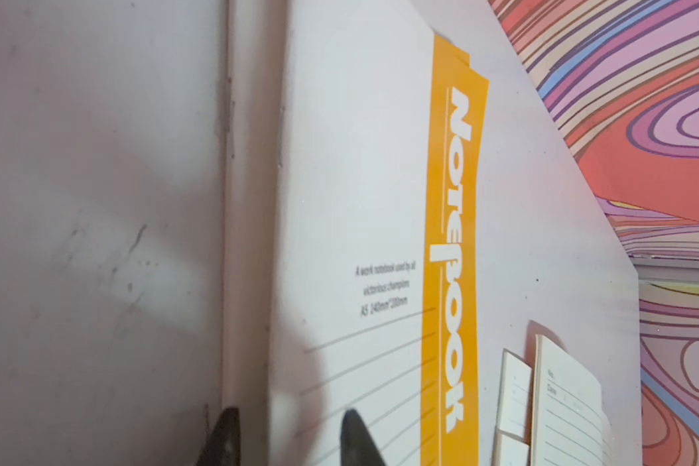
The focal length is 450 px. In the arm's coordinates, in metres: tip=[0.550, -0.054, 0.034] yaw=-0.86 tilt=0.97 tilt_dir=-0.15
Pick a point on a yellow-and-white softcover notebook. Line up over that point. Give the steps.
Yellow-and-white softcover notebook: pixel (386, 92)
Spot straight below the gripper: (237, 415)
Offset right in the picture ≈ 0.056 m
Offset up in the picture ≈ 0.084 m
Picture right, in the arm's axes = (cos(yaw), sin(yaw)) = (cos(-0.86), sin(-0.86)) = (0.652, -0.758)
Picture up, in the arm's axes = (-sin(yaw), cos(yaw)) = (0.758, 0.652)
Move = offset right × picture right + offset up × picture up = 0.056 × (0.652, -0.758) + 0.084 × (0.758, 0.652) = (0.100, 0.012) m
New position = tip + move = (0.550, -0.054) + (0.100, 0.012) = (0.650, -0.042) m
Distance to move = √(0.100² + 0.012²) = 0.101 m
Already lined up (within 0.02 m)? 0.101 ≥ 0.02, so no
